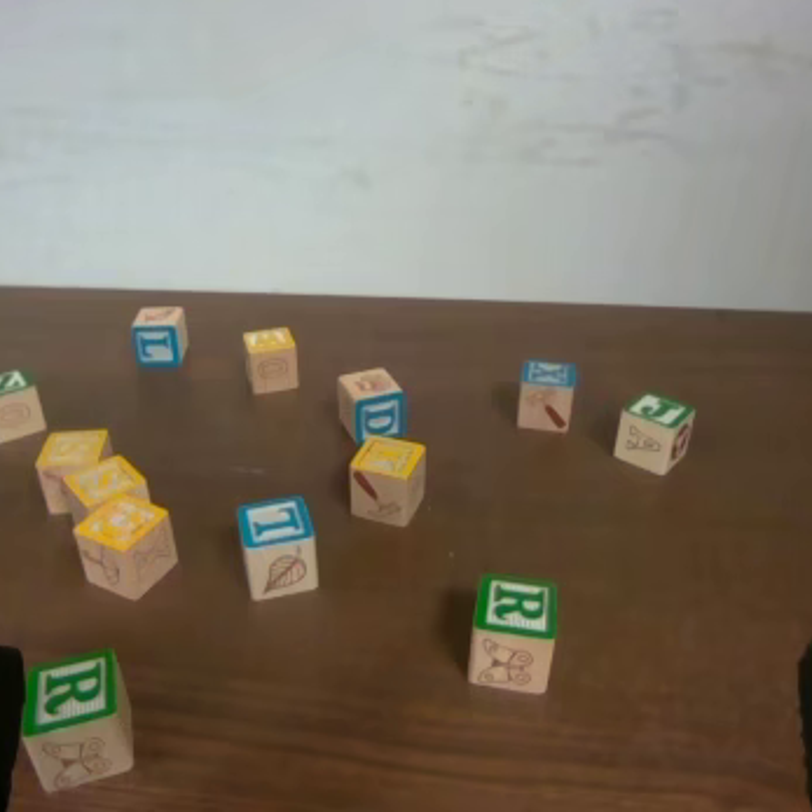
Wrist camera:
- width across the block @ (511, 656): 1.2 in
- depth at the small cube @ (656, 417): 16.3 in
- depth of the block @ (511, 656): 11.2 in
- the small cube @ (656, 417)_width: 1.4 in
